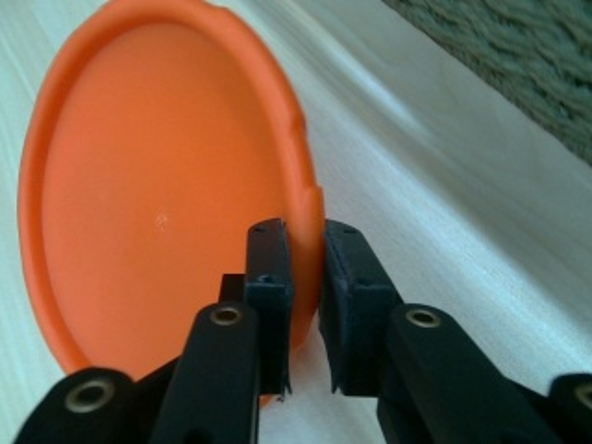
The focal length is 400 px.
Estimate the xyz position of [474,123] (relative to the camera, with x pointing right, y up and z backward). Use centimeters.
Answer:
(6.7, 3.8, -15.8)

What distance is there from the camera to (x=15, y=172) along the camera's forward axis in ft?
0.667

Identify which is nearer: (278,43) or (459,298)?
(459,298)

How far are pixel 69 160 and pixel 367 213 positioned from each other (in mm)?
133

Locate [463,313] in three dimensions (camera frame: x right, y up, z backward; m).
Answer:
(0.055, -0.030, -0.139)

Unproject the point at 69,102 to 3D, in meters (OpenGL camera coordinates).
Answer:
(-0.103, 0.054, -0.173)

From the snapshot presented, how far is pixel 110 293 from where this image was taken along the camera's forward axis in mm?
159

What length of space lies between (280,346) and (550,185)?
120 mm

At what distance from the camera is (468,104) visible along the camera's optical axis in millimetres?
161

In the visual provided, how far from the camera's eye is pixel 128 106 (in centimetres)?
15.9

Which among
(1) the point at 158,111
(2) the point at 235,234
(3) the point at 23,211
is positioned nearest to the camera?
(2) the point at 235,234

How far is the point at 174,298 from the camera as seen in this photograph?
0.470ft

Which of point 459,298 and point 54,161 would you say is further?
point 54,161

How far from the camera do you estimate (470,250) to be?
0.144 m

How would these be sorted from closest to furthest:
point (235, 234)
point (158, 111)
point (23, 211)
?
1. point (235, 234)
2. point (158, 111)
3. point (23, 211)

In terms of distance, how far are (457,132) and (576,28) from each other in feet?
0.160

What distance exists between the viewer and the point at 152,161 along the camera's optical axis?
0.510 ft

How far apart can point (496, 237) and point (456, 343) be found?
93mm

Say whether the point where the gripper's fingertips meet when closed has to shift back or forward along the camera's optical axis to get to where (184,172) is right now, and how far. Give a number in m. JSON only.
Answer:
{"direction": "forward", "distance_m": 0.032}

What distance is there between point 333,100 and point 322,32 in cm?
3.8

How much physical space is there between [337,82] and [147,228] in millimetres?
102

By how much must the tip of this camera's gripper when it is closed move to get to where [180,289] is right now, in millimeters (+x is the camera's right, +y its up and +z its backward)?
(-41, -18, -30)

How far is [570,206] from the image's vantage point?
0.468ft

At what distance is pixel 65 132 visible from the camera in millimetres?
174

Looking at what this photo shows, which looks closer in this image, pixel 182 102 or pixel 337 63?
pixel 182 102

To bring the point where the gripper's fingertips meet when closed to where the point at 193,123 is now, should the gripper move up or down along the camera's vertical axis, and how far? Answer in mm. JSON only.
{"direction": "up", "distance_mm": 41}

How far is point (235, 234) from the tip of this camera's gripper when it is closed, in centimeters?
2.4
